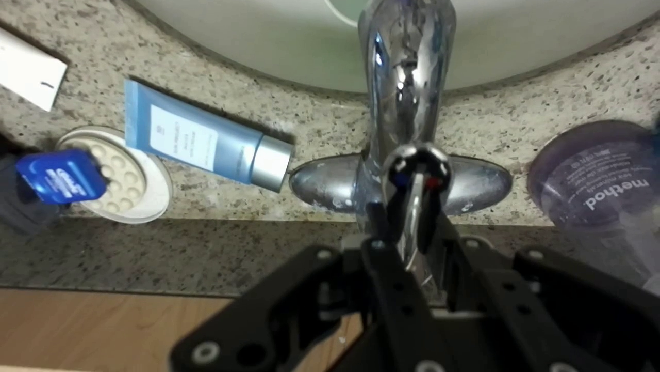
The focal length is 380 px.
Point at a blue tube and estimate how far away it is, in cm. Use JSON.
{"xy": [195, 135], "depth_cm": 25.4}
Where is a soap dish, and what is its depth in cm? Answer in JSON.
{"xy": [124, 178], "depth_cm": 29.1}
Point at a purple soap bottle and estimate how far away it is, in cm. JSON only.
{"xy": [593, 175], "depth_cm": 21.9}
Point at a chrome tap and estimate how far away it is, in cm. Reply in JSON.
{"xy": [407, 87], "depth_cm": 16.2}
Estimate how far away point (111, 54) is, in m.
0.245
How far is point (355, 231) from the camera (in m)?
0.301
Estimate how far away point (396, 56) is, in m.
0.159
